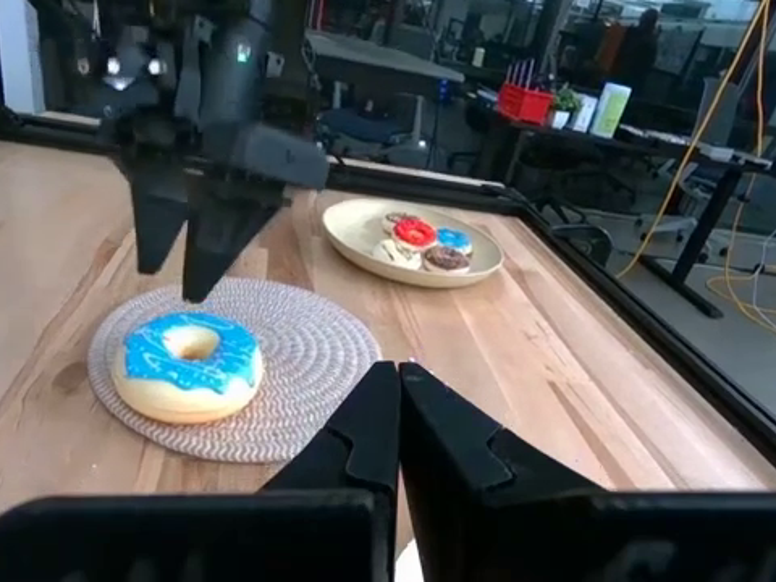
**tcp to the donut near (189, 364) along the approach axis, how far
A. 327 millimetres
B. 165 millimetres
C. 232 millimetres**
B.

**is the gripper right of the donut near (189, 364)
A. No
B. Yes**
B.

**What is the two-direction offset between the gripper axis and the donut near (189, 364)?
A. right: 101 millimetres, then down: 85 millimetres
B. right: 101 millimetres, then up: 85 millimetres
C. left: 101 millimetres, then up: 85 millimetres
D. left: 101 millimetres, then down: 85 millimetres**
D.

